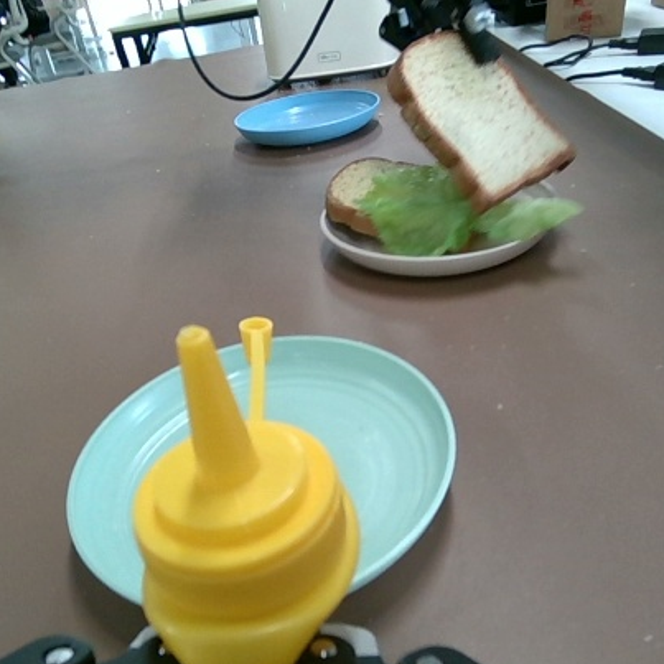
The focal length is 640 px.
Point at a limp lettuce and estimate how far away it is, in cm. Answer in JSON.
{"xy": [420, 215], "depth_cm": 50.1}
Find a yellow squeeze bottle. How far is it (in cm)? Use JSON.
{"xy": [244, 516], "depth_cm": 10.2}
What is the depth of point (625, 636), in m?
0.249
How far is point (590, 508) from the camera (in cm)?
30.1
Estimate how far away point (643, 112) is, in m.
0.743
